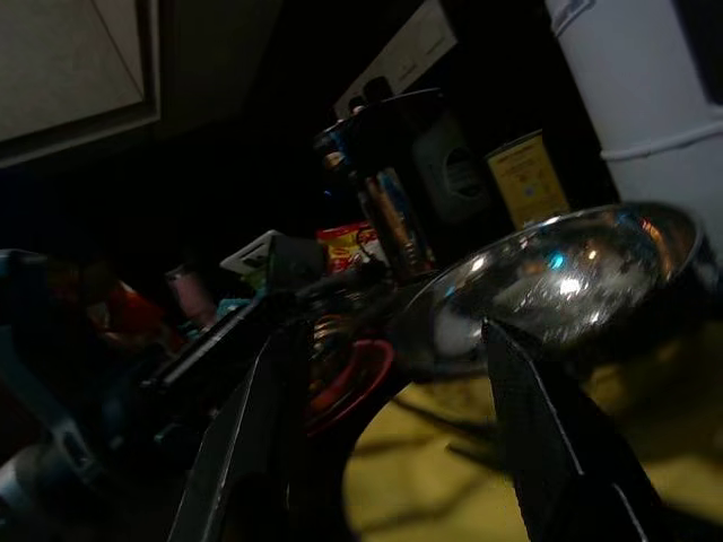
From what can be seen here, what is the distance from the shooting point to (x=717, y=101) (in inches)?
9.76

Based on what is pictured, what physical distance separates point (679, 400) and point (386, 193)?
1.281ft

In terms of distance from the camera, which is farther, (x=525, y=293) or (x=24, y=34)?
(x=24, y=34)

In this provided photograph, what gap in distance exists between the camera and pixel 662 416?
189 millimetres

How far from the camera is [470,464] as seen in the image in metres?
0.23

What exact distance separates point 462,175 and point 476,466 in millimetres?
395

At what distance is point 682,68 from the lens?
251 millimetres

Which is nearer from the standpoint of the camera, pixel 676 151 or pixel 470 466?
pixel 470 466

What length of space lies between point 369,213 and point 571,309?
35.3 cm

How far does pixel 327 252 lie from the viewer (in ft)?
2.96

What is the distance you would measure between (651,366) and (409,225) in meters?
0.38

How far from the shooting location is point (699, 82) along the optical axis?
248 mm

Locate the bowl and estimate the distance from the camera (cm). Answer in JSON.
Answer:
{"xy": [554, 283], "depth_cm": 26.5}

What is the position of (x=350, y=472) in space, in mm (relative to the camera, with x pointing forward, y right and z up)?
(261, -5, -120)

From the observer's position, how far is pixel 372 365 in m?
0.42

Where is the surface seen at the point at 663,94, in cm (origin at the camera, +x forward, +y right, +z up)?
(26.5, 17.6, 9.8)

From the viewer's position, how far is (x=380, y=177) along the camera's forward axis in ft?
1.75

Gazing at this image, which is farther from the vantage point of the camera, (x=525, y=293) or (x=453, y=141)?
(x=453, y=141)
